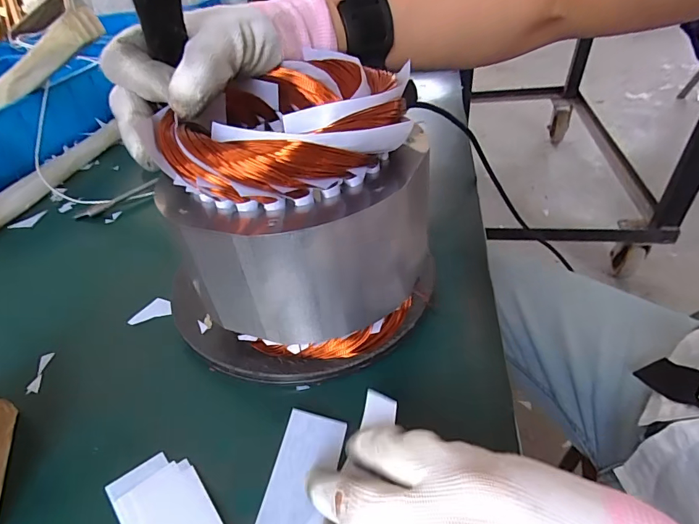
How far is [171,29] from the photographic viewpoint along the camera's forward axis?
0.678ft

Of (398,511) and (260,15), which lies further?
(260,15)

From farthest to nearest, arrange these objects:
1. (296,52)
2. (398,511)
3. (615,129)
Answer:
(615,129) > (296,52) > (398,511)

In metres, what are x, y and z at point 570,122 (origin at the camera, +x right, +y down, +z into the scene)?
(0.942, -0.594, 1.961)

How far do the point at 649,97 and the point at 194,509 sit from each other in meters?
2.669

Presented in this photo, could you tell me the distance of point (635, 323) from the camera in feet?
1.574

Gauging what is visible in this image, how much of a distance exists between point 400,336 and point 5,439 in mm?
248

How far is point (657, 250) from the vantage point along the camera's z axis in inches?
55.35

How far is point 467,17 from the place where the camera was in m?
0.324

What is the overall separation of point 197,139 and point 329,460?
0.174 m

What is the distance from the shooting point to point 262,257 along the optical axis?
0.193 meters

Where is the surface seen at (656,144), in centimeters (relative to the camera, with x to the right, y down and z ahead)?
(147.6, -56.0, 223.7)

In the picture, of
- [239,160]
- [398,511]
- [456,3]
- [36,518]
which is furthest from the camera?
[456,3]

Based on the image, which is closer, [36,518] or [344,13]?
[36,518]

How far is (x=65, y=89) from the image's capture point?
0.538m

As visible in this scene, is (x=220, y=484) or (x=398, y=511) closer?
(x=398, y=511)

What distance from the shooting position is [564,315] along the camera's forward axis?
1.664 feet

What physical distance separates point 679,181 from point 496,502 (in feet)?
4.208

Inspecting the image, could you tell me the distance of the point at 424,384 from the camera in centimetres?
25.2

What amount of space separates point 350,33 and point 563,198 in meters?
1.693

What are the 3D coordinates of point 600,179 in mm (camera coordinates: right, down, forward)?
(973, -315, 1780)

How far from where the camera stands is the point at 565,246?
54.73 inches

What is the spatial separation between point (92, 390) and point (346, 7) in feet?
0.996
